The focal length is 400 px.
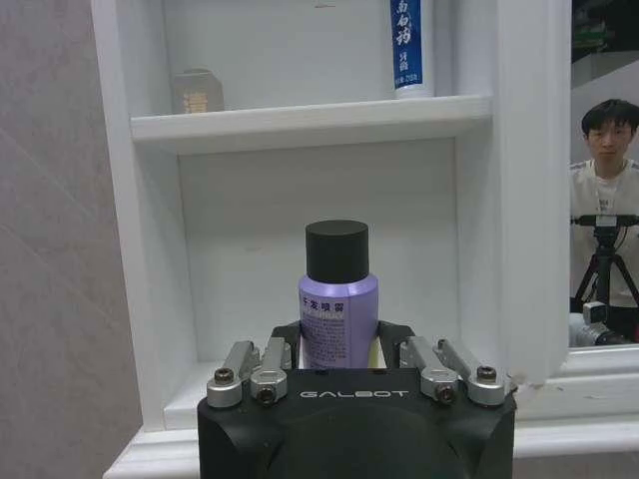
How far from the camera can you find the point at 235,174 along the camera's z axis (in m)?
0.358

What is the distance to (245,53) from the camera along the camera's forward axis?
0.344 meters

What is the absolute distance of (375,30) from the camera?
341mm

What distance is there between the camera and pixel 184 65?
0.346m

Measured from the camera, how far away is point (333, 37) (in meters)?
0.342

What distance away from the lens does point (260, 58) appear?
0.344 metres

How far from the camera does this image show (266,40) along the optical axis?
0.343 m

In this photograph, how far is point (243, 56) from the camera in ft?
1.129
